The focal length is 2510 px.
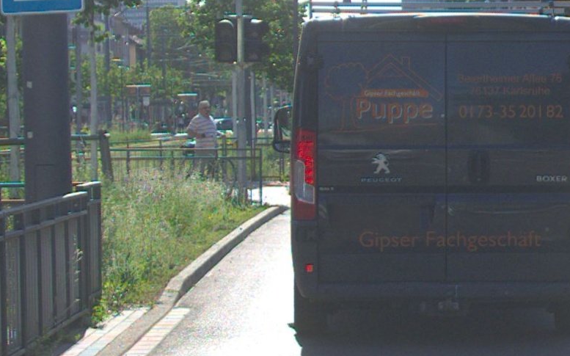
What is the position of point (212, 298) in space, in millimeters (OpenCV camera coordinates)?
(-592, 982, 20732)

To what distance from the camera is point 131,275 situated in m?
20.5

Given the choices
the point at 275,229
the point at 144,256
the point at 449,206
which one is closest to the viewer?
the point at 449,206

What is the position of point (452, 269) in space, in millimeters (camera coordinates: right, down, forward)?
(1058, 574, 15798)

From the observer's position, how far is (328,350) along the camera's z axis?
16138 mm

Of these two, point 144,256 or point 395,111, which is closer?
point 395,111

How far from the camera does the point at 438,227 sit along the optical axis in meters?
15.8

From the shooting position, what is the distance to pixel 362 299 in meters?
15.7

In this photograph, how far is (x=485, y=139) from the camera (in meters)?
15.8

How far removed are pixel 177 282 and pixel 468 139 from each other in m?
6.01

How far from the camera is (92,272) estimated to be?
17659 millimetres

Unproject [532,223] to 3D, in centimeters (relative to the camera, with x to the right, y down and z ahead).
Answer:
(156, 29, 1573)

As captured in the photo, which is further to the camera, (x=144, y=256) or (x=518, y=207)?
(x=144, y=256)

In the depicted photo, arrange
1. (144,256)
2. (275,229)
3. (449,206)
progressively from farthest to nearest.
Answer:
(275,229) → (144,256) → (449,206)

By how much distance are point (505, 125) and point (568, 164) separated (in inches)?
18.4

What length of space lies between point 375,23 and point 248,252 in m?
8.61

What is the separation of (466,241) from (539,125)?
0.86 m

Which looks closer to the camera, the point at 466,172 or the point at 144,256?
the point at 466,172

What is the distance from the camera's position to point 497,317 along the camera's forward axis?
15931 millimetres

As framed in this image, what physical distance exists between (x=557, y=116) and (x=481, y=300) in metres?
1.24

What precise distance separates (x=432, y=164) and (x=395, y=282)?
0.78m

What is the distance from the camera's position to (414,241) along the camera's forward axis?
15790 millimetres

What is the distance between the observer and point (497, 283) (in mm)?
15806
